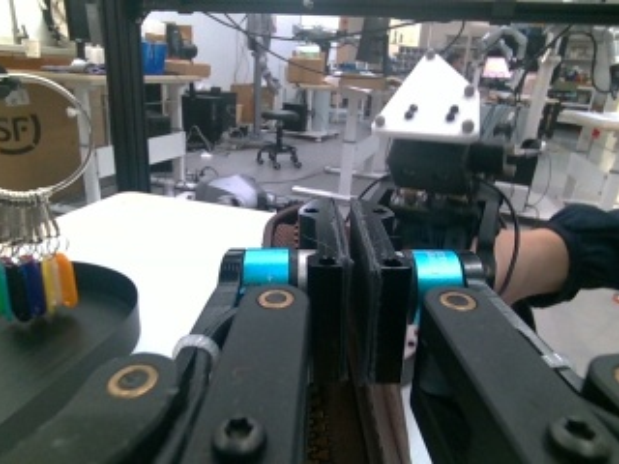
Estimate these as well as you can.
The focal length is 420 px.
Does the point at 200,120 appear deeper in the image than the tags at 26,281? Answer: yes
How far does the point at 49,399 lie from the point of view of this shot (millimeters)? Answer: 233 mm
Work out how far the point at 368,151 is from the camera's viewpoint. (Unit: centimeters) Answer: 304 cm
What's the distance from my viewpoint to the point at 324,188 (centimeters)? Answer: 289 cm
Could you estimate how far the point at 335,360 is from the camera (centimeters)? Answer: 9 cm
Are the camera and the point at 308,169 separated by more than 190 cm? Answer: yes
